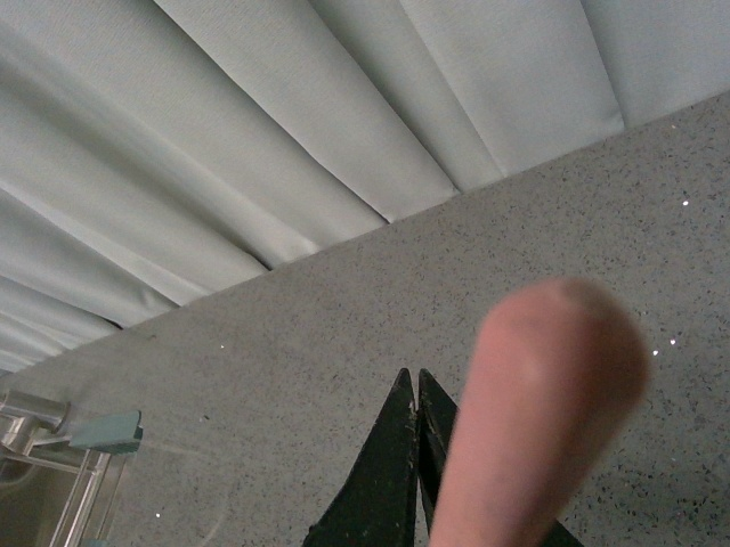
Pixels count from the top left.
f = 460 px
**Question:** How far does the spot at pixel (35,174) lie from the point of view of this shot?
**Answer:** 43.3cm.

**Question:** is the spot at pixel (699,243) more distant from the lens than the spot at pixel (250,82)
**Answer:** No.

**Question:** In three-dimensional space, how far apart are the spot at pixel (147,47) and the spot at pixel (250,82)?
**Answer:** 7.7cm.

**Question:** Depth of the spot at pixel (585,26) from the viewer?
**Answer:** 29.0cm.

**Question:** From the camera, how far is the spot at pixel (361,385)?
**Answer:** 38.3cm.

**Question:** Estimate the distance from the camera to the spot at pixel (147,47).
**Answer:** 31.6cm.

